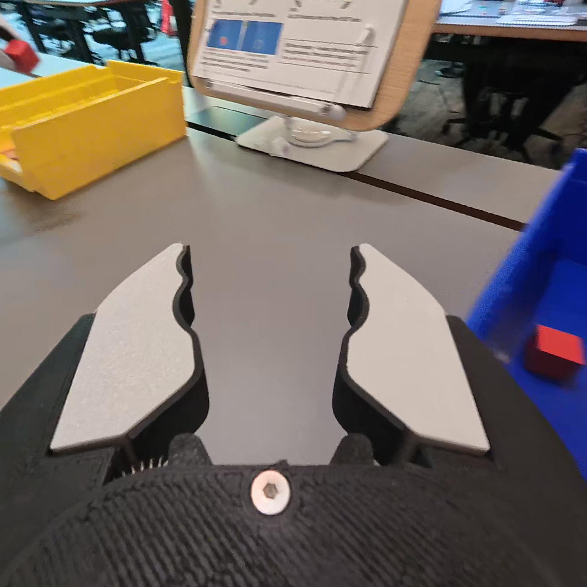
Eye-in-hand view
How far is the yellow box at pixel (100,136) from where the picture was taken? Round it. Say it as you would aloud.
Forty-three centimetres

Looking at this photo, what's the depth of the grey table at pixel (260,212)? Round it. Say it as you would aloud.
Forty-one centimetres

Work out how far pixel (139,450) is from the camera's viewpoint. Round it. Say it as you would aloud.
Six centimetres

